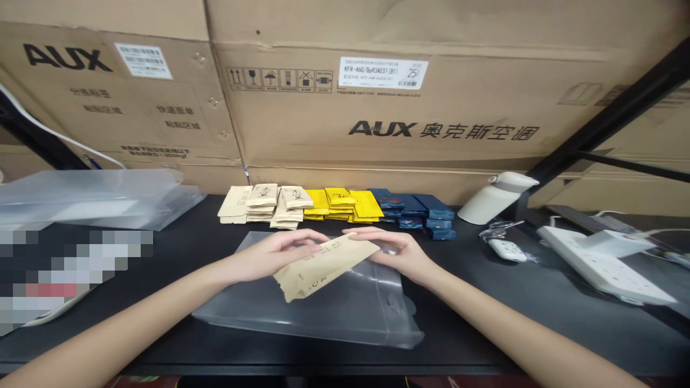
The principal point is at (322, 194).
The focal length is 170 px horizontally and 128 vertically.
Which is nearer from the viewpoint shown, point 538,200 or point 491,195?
point 491,195

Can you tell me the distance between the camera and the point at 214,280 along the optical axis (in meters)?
0.174

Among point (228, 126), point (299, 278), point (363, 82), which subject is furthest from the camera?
point (228, 126)

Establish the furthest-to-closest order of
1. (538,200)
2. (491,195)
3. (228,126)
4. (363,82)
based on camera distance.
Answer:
(538,200)
(491,195)
(228,126)
(363,82)

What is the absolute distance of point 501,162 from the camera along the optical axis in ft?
1.357

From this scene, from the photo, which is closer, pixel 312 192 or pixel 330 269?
pixel 330 269

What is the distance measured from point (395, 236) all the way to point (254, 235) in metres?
0.228

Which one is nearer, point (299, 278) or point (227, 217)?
point (299, 278)

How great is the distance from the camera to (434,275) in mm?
214

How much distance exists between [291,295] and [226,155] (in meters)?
0.389

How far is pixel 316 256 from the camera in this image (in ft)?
0.726

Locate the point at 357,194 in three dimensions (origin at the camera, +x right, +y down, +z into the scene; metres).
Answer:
(0.085, -0.001, 0.412)

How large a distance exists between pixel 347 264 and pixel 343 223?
0.658ft

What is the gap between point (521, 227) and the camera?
1.511 feet

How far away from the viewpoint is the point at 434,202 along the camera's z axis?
418 mm

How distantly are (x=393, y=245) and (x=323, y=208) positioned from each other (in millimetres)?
173

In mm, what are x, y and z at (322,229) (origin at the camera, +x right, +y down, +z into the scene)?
(-1, 111, 412)

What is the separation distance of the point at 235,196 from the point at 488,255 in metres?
0.591

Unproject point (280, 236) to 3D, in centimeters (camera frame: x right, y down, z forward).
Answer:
(-5.5, 7.1, 22.0)

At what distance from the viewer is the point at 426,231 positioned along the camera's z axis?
393 millimetres

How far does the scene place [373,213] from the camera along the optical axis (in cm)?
36.7

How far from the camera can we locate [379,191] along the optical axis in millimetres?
455

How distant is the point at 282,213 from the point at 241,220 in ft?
0.317
